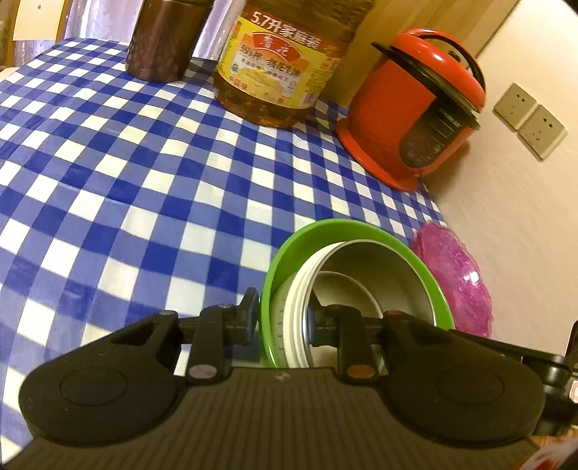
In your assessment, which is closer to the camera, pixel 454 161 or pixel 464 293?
pixel 464 293

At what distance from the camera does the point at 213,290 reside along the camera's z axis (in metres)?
0.203

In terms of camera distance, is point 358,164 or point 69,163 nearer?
point 69,163

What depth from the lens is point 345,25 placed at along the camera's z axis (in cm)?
27.0

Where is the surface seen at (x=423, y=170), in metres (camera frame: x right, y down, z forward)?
(0.240, -0.099, 0.407)

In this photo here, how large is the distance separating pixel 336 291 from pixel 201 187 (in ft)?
0.534

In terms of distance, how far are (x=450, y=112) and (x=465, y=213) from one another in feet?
0.746

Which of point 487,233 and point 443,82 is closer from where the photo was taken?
point 443,82

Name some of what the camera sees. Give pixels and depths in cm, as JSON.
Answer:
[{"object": "checked tablecloth", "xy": [145, 174], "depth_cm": 23.7}]

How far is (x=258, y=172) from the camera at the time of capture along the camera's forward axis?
31.2 cm

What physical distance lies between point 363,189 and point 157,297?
1.076 ft

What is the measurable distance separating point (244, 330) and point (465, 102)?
0.442 m

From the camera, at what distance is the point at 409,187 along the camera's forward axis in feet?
1.497

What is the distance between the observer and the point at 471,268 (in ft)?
1.087

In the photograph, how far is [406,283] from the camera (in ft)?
0.572

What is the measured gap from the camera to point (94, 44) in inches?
13.12

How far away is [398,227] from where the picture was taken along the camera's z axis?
383 mm

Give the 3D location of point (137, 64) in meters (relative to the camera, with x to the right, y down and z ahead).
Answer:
(-0.221, -0.251, 0.311)
